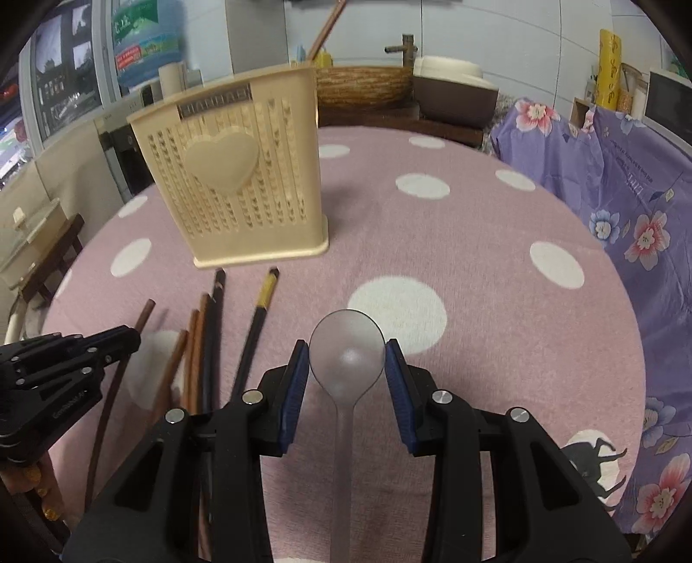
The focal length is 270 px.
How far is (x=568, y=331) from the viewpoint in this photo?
0.159m

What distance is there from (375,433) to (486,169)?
41.2 cm

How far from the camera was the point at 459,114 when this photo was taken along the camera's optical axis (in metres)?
0.536

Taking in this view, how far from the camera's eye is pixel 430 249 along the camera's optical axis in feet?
0.759

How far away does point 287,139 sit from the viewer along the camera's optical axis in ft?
0.506

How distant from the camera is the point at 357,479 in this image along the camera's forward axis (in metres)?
0.111

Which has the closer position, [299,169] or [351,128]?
[299,169]

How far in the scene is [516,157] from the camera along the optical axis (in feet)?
1.713

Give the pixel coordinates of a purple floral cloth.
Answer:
[639, 208]

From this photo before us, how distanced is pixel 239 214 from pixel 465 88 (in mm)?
613

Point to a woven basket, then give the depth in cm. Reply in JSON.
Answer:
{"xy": [363, 87], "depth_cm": 60.6}

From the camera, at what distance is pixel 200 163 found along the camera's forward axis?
0.155 metres

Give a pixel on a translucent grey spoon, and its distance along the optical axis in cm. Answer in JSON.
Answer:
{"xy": [347, 351], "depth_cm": 11.9}

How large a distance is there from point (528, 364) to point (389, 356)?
11.6cm

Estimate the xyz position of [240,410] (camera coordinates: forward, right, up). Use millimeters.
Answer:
(70, -32, -40)

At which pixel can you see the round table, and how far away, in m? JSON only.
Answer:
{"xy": [475, 269], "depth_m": 0.211}

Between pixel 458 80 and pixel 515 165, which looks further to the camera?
pixel 515 165

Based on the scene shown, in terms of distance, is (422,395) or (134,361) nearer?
(422,395)

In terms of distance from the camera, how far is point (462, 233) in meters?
0.247

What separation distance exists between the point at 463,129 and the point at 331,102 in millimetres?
394

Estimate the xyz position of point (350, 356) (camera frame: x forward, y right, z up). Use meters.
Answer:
(0.118, 0.002, -0.035)
